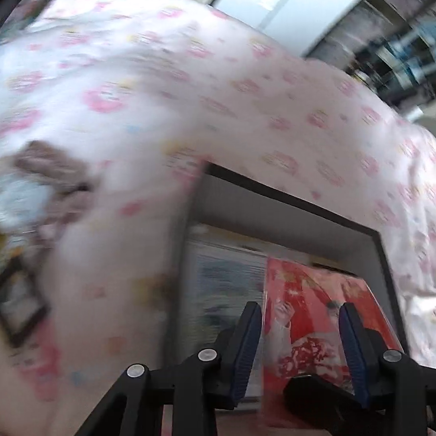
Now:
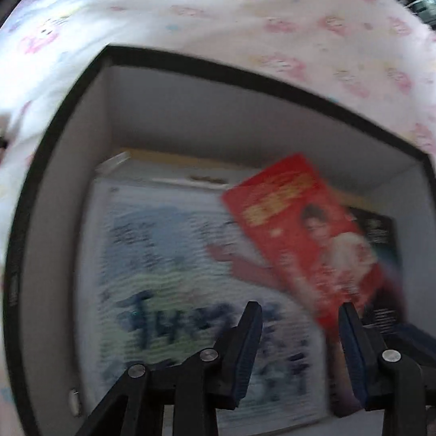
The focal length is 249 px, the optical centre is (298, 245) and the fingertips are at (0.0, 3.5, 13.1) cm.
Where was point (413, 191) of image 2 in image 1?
[370, 258]
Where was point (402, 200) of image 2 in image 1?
[364, 264]
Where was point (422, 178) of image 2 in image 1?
[376, 249]
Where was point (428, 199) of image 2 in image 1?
[379, 264]
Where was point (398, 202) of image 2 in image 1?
[361, 265]
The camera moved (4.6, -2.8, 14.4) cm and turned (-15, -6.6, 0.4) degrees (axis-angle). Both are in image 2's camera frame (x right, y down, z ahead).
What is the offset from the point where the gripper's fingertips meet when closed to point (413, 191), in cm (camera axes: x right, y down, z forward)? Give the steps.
Match in image 1: (370, 258)
Lens distortion: too large to triangulate
Depth by eye ~ 22.5 cm
Right of the camera ~ 11.4 cm
Down from the camera ~ -5.4 cm
From the fingertips = (right, down, depth) - fingertips = (11.4, -5.4, 22.5) - (0.0, 3.5, 13.1) = (11.4, -8.9, 9.4) cm
Between the fingers? no
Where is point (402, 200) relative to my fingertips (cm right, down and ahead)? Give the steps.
Match in image 1: (364, 264)
Lens distortion: small
Without the rotation = (364, 264) rotated by (15, 6.6, -0.4) degrees = (397, 197)
Shift in x = 397 - 402 = -5 px, too small to triangulate
Depth by eye ~ 23.7 cm
Right of the camera ~ 10.7 cm
Down from the camera ~ -4.6 cm
From the fingertips = (right, down, depth) - fingertips = (10.7, -4.6, 23.7) - (0.0, 3.5, 13.1) = (10.7, -8.1, 10.6) cm
Between the fingers? no
